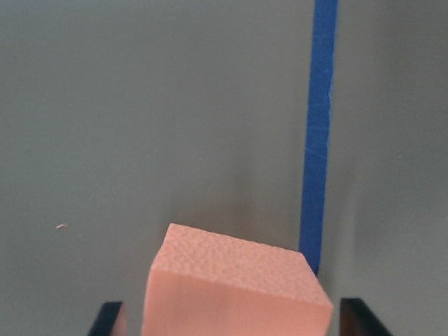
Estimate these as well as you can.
How far does the orange block lie from the point of view of this shot?

12.7 centimeters

Calculate the tool-frame translation, excluding approach, that aligns the gripper with the orange block.

right by 0.0 centimeters, then up by 1.7 centimeters

